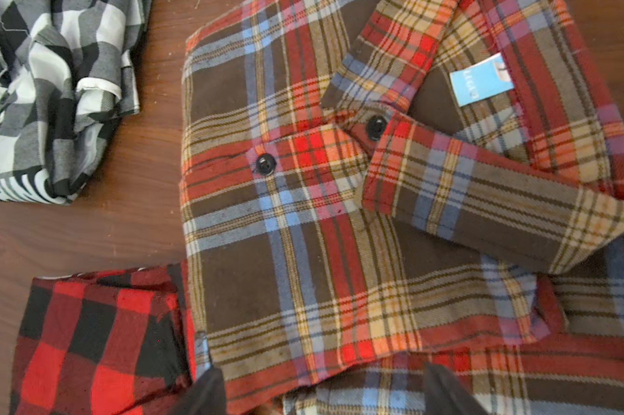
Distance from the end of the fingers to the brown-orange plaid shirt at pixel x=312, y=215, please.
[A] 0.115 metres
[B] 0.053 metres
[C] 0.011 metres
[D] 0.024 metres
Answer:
A
